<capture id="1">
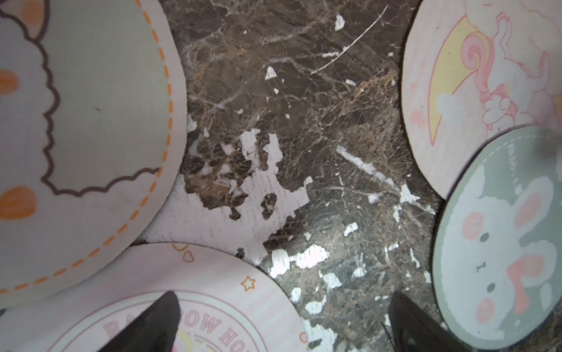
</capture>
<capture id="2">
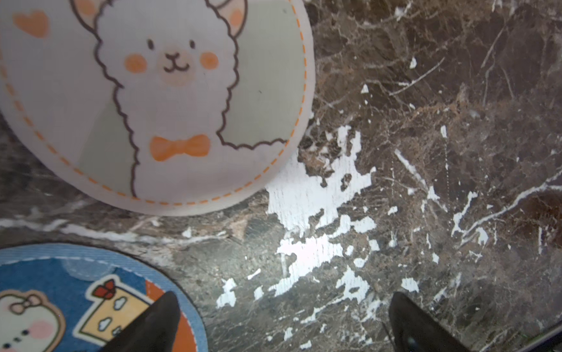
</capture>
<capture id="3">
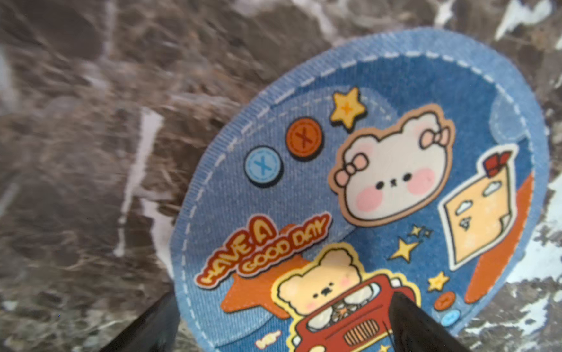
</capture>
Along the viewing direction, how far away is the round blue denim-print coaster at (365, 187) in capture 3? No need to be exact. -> It's about 8 cm away.
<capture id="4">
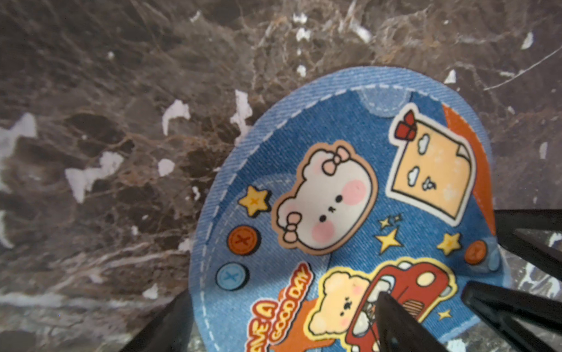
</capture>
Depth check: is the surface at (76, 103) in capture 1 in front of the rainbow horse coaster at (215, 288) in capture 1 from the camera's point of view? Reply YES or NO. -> YES.
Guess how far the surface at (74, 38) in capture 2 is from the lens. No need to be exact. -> That's 12 cm.
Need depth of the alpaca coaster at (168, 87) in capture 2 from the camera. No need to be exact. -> Around 13 cm.
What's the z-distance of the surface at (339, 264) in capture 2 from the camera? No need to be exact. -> Somewhere near 19 cm.
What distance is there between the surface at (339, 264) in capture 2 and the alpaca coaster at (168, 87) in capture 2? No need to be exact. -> I'd say 18 cm.
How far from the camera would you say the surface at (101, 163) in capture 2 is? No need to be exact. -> 13 cm from the camera.
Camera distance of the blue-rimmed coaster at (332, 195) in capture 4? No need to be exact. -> Estimated at 10 cm.
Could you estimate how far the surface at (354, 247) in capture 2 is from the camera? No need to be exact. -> 19 cm from the camera.
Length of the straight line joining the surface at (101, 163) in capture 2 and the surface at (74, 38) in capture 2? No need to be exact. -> About 6 cm apart.
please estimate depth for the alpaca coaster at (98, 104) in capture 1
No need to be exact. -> I'd say 10 cm.
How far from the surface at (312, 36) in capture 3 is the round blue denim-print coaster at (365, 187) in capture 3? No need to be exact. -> 5 cm
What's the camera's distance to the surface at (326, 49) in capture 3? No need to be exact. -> About 6 cm.
